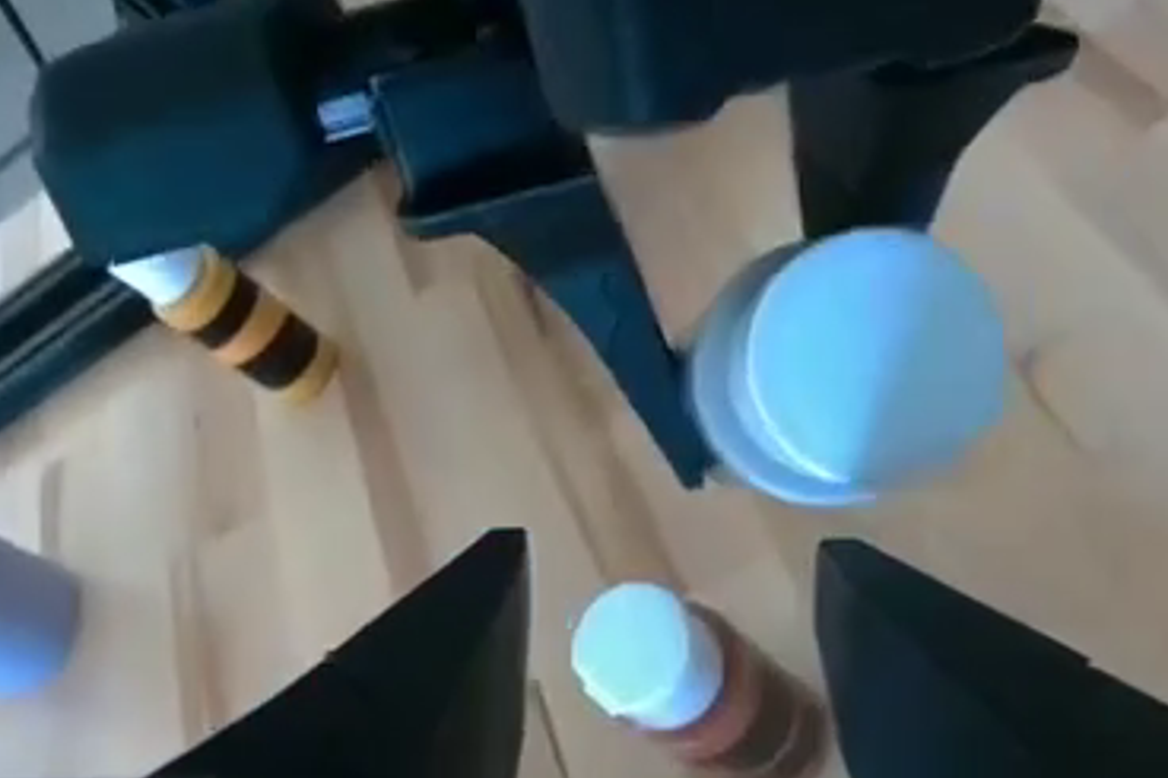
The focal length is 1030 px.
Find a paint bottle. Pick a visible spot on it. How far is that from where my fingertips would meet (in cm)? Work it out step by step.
Where the fingertips would meet: at (675, 576), depth ≈ 11.0 cm
Paint bottle: at (680, 677), depth ≈ 20.7 cm
Ahead = object depth − fingertip depth = 20.7 − 11.0 = 9.7 cm
Right of the fingertips ≈ 1.0 cm
Down from the fingertips ≈ 3.8 cm
Total distance = √(ahead² + right² + down²) = √(9.7² + 1.0² + 3.8²) = 10.5 cm
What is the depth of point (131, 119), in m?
0.131
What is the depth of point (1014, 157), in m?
0.339
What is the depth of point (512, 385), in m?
0.393
